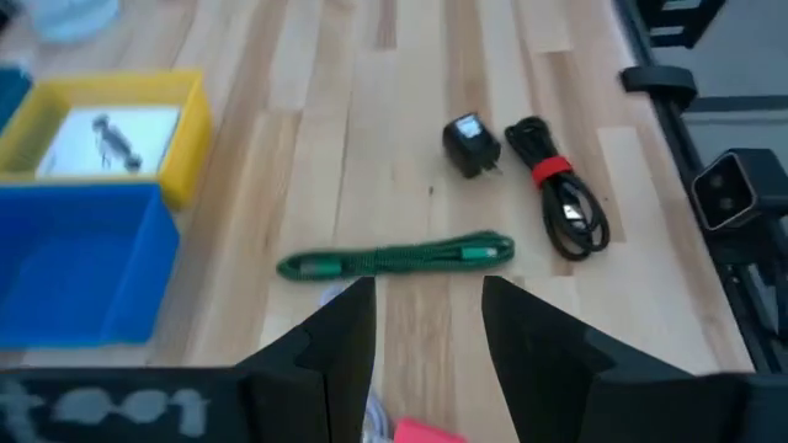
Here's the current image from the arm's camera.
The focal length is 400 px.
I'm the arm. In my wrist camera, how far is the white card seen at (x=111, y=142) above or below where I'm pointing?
Up by 0.7 centimetres
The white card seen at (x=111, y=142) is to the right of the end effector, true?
No
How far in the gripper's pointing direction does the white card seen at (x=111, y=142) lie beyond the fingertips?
23.9 centimetres
